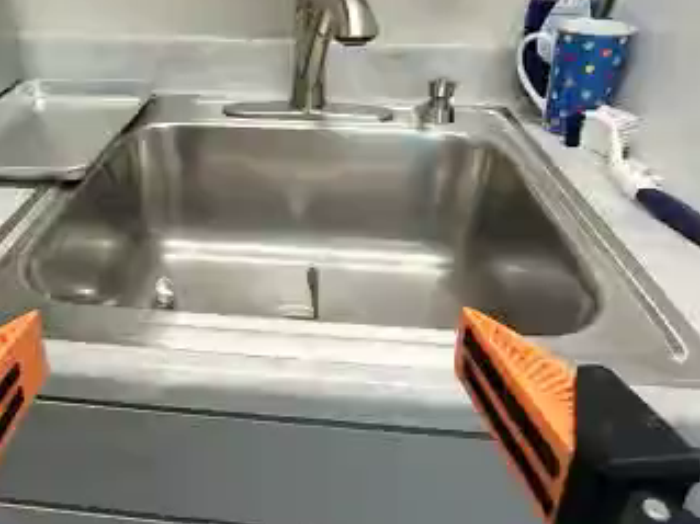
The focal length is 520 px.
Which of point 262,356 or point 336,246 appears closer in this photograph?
point 262,356

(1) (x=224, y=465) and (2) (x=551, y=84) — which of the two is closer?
(1) (x=224, y=465)

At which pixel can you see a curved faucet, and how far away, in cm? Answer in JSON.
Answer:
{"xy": [314, 31], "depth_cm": 62.1}

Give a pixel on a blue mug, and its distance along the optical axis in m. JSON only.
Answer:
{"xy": [593, 62], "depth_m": 0.658}

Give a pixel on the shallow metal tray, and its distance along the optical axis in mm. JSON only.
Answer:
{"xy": [40, 128], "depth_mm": 636}

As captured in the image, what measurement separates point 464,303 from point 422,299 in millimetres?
51

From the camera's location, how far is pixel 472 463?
41.3cm

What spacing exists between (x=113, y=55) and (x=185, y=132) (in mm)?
204

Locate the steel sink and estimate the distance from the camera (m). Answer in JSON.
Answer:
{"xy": [292, 336], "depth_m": 0.397}

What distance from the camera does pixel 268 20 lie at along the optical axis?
0.75 meters

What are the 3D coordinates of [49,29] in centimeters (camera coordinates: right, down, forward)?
(-47.4, -37.0, 71.6)

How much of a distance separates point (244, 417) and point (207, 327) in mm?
71

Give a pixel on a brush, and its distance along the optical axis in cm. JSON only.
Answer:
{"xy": [687, 220], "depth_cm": 54.4}

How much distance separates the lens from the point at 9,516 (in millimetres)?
445

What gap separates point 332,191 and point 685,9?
437 millimetres

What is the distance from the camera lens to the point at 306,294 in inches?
28.47

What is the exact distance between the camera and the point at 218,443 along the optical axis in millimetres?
394

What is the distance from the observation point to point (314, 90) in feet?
2.29

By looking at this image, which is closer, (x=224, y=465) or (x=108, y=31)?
(x=224, y=465)

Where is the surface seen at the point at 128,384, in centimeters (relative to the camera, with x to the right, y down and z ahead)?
(-15.8, 8.8, 35.8)

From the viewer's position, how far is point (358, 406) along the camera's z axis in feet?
1.24

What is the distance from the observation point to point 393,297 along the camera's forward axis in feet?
2.40
